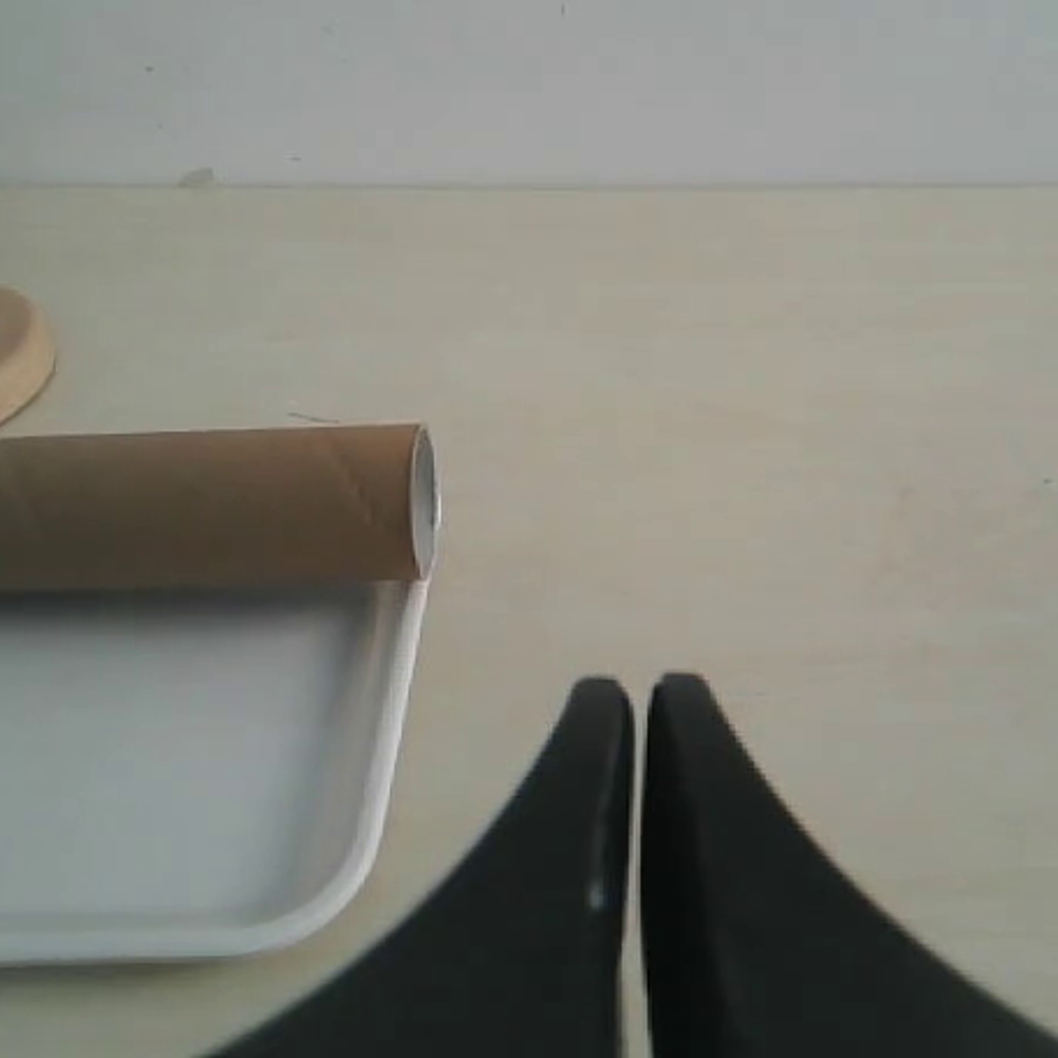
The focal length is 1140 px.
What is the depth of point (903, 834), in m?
0.31
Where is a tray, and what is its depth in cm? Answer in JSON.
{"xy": [151, 773], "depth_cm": 32.7}
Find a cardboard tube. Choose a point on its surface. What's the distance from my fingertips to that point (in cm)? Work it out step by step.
Where the fingertips would meet: pixel (645, 758), depth ≈ 12.0 cm
Cardboard tube: pixel (161, 511), depth ≈ 34.3 cm
Ahead = object depth − fingertip depth = 34.3 − 12.0 = 22.3 cm
Right of the fingertips ≈ -14.6 cm
Down from the fingertips ≈ -1.5 cm
Distance = √(ahead² + right² + down²) = √(22.3² + (-14.6)² + (-1.5)²) = 26.7 cm
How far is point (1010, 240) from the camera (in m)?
0.62
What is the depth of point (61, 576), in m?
0.35
